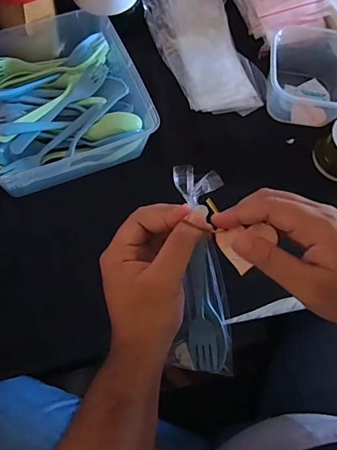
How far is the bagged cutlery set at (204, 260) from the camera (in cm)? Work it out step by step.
Edges: (192, 166), (193, 370)
Real size: about 17.5 cm
Size in pixels = sqrt((193 - 192)^2 + (370 - 166)^2) = 204 px
Focal length: about 390 px
Distance = focal length * real size / size in pixels = 390 * 17.5 / 204 = 33.5 cm
